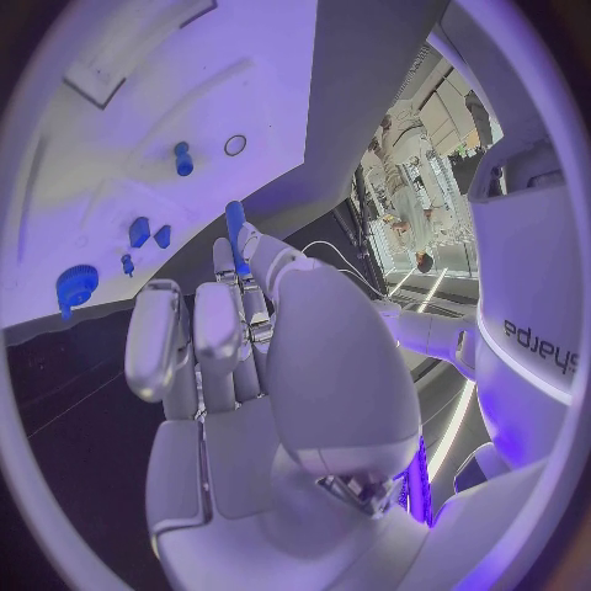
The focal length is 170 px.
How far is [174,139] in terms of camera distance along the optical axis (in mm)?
88

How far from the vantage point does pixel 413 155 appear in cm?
171.3

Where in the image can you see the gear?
[78, 287]

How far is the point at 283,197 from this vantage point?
320 millimetres

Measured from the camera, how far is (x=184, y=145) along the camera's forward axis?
96 millimetres

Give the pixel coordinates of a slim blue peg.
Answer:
(235,229)

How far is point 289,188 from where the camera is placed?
0.978 ft

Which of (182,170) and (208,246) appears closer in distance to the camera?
(182,170)

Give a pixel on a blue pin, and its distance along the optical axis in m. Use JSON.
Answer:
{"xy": [182, 159], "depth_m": 0.093}

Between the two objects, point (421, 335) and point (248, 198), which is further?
point (421, 335)

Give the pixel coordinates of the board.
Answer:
(148, 74)

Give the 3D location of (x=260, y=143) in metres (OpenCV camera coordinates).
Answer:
(-0.032, -0.132, 0.151)

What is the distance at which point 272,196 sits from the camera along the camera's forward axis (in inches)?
11.39

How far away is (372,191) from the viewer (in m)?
2.53

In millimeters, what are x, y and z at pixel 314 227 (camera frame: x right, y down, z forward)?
(104, -225, 665)

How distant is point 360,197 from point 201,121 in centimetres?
63.0

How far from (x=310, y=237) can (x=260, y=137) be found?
21.30 inches

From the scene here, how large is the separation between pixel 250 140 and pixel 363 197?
579 mm

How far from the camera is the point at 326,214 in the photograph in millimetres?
662

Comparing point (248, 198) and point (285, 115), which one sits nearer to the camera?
point (285, 115)

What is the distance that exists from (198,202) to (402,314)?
1.595ft
